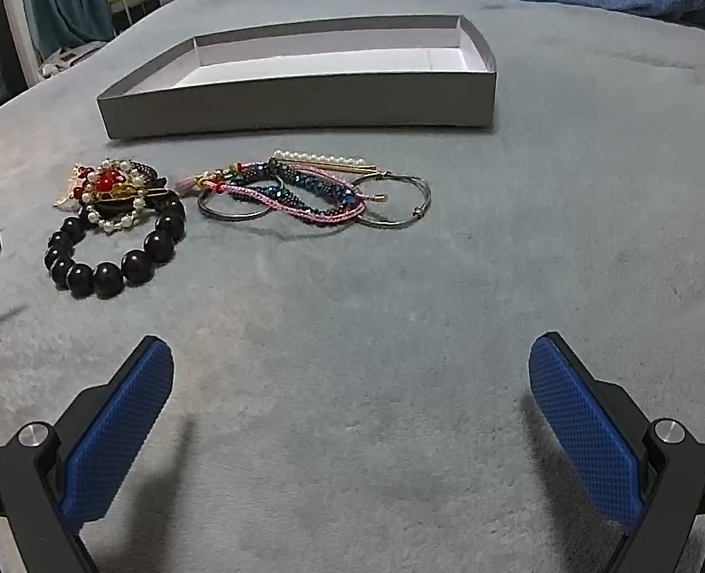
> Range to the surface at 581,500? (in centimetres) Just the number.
10.4
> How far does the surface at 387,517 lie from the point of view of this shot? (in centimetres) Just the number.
10.8
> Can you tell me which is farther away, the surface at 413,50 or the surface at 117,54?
surface at 117,54
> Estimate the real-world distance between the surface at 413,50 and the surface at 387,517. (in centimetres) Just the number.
41.6
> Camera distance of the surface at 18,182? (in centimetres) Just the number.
27.5
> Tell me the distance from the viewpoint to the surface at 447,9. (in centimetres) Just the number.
60.2
